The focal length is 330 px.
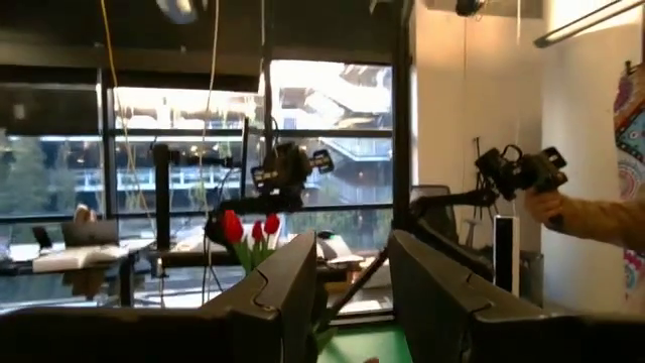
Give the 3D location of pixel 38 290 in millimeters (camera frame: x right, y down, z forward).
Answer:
(-2540, 939, 2865)

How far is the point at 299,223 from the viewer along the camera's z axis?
12.225ft

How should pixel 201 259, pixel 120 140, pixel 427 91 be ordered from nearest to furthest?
pixel 201 259 < pixel 120 140 < pixel 427 91

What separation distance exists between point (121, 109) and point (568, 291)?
14.500ft

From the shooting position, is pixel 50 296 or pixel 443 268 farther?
pixel 50 296

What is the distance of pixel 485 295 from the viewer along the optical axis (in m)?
0.06

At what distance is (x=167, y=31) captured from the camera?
3.04m

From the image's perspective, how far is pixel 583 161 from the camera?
2828mm

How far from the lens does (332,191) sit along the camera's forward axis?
3750mm

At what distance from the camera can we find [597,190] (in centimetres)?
270.9

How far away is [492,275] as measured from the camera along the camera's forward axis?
0.94 metres

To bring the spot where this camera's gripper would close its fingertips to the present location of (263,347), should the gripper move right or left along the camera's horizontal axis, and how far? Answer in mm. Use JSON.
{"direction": "left", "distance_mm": 19}

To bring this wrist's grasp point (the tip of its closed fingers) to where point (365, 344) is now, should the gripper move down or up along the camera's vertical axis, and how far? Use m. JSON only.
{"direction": "down", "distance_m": 0.369}

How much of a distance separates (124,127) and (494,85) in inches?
146.42

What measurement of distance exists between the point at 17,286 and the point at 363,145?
11.590ft

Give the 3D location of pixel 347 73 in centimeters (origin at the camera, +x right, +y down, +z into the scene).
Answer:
(24.0, -123.5, 360.5)

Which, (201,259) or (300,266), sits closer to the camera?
(300,266)

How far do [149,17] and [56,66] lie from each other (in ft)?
2.99

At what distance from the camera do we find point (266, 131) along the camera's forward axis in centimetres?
339.2

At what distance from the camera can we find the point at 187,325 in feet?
0.11

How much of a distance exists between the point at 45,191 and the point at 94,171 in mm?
427

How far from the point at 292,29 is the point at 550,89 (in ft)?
8.55

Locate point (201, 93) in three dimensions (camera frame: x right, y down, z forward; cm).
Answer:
(-122.8, -90.4, 321.0)

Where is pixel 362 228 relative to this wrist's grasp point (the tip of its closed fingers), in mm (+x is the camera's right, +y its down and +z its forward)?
(424, 493, 3751)

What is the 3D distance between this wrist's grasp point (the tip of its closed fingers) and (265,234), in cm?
63.0

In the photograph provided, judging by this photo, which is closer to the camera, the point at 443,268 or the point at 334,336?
the point at 443,268

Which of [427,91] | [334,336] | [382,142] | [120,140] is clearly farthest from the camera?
[382,142]
